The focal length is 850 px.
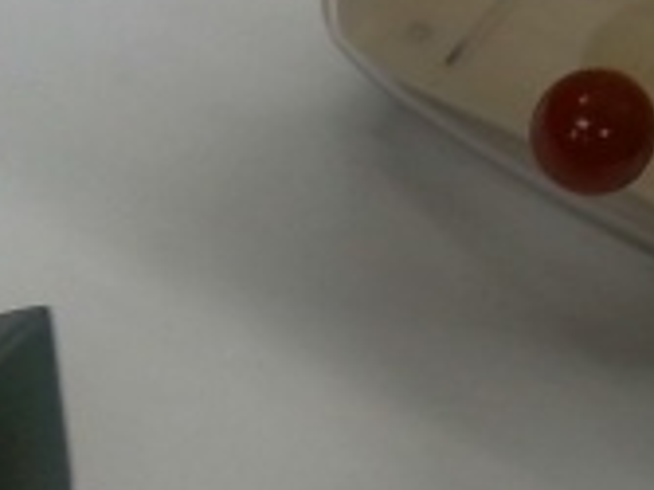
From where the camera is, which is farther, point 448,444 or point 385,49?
point 385,49

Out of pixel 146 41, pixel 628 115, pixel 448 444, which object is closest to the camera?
pixel 628 115

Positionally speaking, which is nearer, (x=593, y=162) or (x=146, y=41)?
(x=593, y=162)

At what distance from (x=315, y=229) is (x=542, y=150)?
2.64 inches

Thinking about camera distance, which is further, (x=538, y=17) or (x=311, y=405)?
(x=538, y=17)

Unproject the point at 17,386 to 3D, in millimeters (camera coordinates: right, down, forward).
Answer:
(-29, 13, 81)

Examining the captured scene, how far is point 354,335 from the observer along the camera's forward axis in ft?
0.529

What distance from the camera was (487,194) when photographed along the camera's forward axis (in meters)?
0.177

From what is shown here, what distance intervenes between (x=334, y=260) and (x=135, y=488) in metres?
0.056

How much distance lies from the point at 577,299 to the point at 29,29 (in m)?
0.140

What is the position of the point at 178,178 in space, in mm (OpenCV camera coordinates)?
(-31, -14, 182)

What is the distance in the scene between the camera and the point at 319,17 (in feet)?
0.674

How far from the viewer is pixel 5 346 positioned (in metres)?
0.080

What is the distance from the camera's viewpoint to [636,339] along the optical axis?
0.515 feet

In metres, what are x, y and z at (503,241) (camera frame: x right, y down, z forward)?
(0.036, -0.001, 0.170)

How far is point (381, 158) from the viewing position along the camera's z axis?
18.3 centimetres

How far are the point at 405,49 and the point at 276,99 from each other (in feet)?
0.110

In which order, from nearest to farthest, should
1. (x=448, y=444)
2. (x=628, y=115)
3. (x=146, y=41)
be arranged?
(x=628, y=115)
(x=448, y=444)
(x=146, y=41)

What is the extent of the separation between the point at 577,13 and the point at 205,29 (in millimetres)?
85

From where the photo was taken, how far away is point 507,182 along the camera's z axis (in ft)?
0.584

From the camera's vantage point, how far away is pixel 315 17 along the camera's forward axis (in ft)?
0.674

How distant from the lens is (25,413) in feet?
0.272
